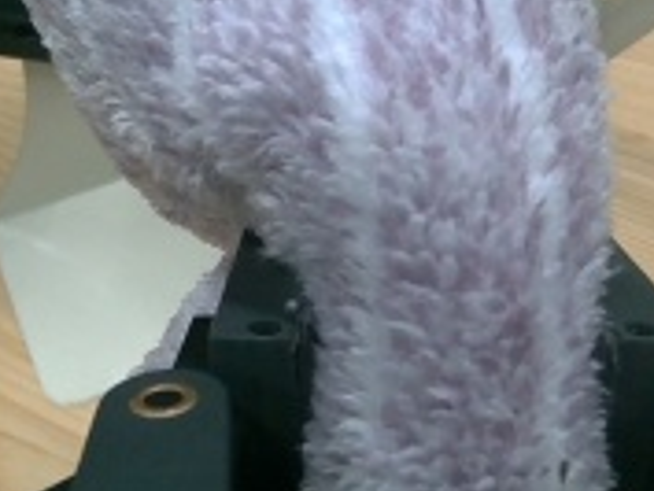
How far off is the point at (260, 190) from whoever took this picture? -> 8.6cm.
Estimate, in the real 3D scene, the distance from the point at (452, 116) to the point at (323, 234). -> 1.8cm.
So how far away from us is the point at (578, 71) in this picture? -> 7.7cm.
Please determine how far apart the point at (648, 345) and the point at (260, 190) are. -> 4.2cm.
Give me the depth of the point at (352, 86). -> 7.7cm.
